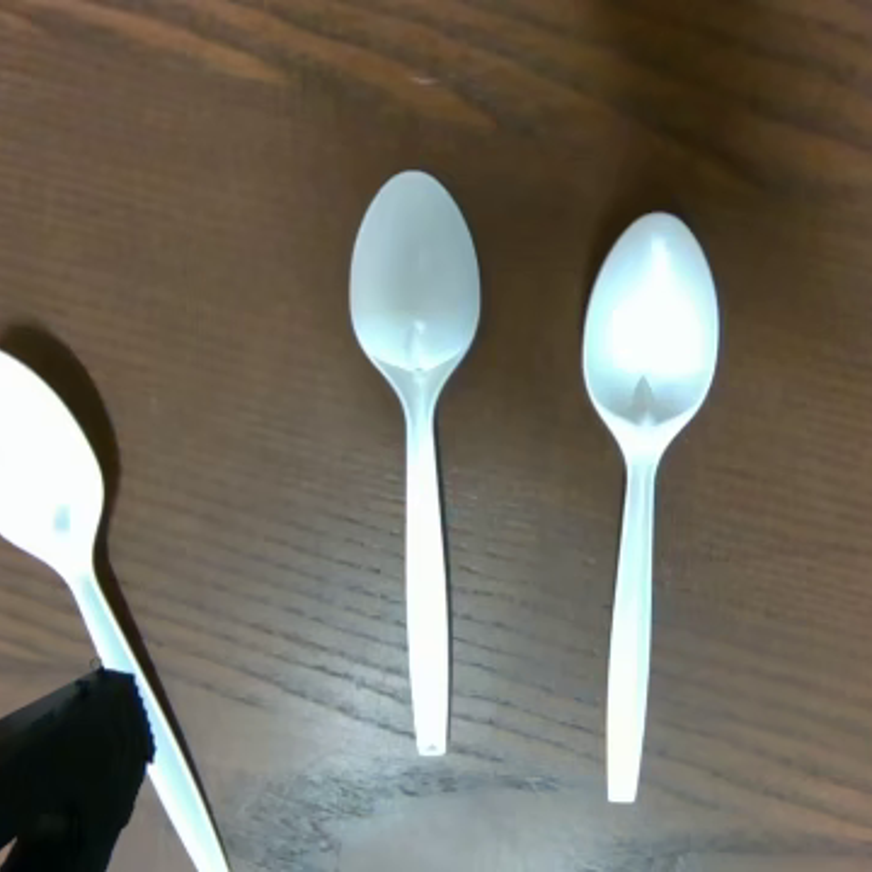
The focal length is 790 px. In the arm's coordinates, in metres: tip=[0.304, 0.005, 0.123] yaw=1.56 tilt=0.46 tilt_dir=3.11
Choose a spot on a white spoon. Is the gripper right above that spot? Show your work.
White spoon: at (412, 257)
Spot straight below the gripper: (493, 553)
Error right in the image ≈ -0.023 m
Error up in the image ≈ 0.085 m
Image right, in the arm's axes = (cos(yaw), sin(yaw)) = (cos(1.56), sin(1.56)) = (0.011, 1.000)
Image up, in the arm's axes = (-sin(yaw), cos(yaw)) = (-1.000, 0.011)
Move = error right × image right + error up × image up = -0.023 × (0.011, 1.000) + 0.085 × (-1.000, 0.011) = (-0.085, -0.022) m
New position = tip + move = (0.304, 0.005) + (-0.085, -0.022) = (0.219, -0.017) m
Length of the move = √((-0.085)² + (-0.022)²) = 0.088 m
Lined up (within 0.02 m)? 0.088 ≥ 0.02, so no
